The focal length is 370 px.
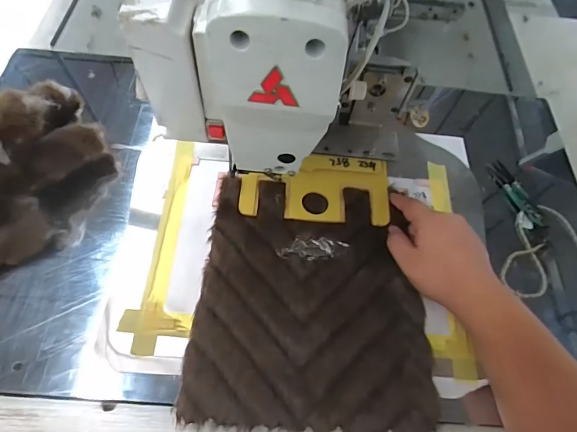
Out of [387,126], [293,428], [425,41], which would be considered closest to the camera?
[293,428]

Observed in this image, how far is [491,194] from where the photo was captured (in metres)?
0.499

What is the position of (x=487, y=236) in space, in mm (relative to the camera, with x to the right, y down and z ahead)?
(248, 25, 467)

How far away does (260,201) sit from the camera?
1.465ft

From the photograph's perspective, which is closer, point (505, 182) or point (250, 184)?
point (250, 184)

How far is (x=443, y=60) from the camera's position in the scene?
24.06 inches

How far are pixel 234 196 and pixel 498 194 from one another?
34.9cm

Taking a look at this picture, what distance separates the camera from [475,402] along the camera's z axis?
0.402 m

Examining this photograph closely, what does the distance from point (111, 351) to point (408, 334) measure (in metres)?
0.303

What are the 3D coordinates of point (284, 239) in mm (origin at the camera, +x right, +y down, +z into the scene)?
(-5, 26, 432)

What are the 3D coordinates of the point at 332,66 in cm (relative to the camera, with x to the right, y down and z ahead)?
(3.1, -10.5, 25.7)

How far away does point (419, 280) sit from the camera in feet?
1.287

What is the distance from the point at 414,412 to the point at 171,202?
0.343m

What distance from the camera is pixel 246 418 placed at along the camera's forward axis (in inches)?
13.75

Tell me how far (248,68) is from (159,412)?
0.333 metres

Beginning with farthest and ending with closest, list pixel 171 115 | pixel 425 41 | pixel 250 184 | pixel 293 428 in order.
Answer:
pixel 425 41, pixel 250 184, pixel 293 428, pixel 171 115

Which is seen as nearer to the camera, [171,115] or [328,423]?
[171,115]

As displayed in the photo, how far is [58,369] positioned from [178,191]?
0.221 metres

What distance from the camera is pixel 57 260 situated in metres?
0.408

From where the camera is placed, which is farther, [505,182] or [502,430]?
[505,182]

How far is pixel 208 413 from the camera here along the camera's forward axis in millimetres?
347

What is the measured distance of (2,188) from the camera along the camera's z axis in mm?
387

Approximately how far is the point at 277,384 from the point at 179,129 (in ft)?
0.838
